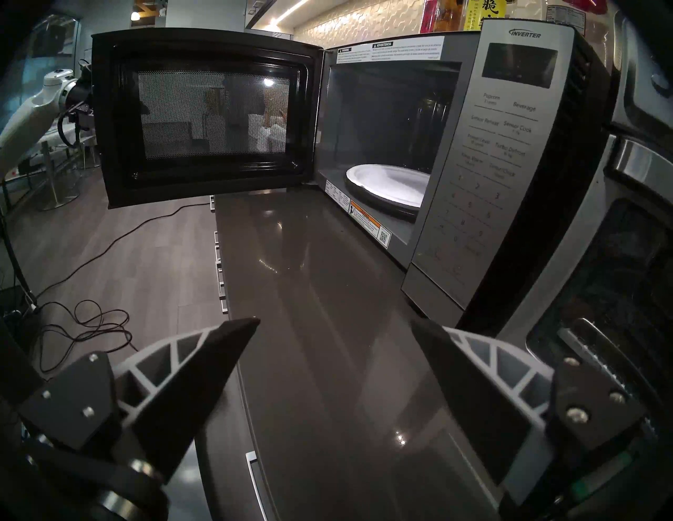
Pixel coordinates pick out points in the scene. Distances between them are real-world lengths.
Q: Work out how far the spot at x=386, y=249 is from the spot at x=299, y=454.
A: ~29.7 cm
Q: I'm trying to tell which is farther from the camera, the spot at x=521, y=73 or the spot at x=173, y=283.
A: the spot at x=173, y=283
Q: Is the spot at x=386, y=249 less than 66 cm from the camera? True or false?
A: true
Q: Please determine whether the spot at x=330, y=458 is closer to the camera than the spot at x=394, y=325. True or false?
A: true
